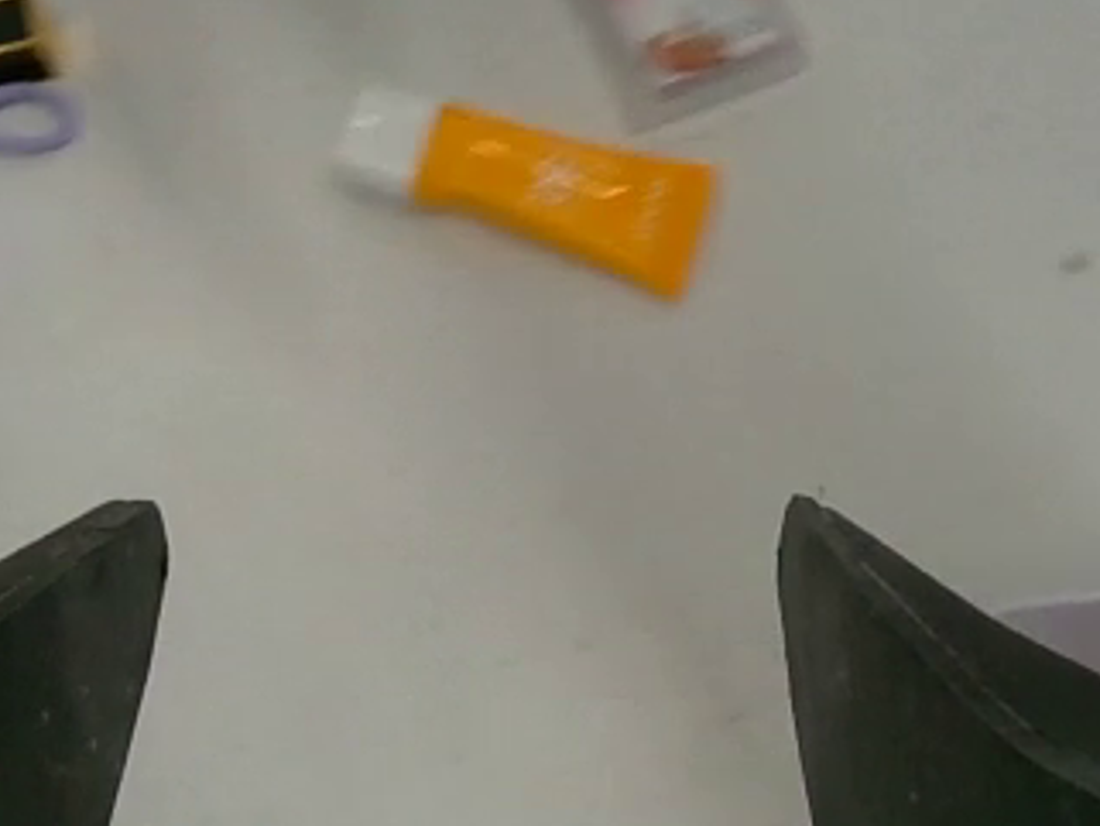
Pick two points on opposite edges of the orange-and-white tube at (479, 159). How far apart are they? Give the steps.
Real size ~ 12.3 cm
Edge pixels: (350, 114), (703, 238)
Size in pixels = sqrt((703 - 350)**2 + (238 - 114)**2) = 374 px
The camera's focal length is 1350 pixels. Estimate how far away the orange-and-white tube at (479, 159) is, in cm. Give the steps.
Distance from the camera = focal length * real size / size in pixels = 1350 * 12.3 / 374 = 44.4 cm
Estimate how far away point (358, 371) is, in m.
0.411
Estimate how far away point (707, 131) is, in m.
0.431
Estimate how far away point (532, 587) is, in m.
0.386
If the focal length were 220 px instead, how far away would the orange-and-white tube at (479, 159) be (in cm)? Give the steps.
Distance from the camera = focal length * real size / size in pixels = 220 * 12.3 / 374 = 7.2 cm
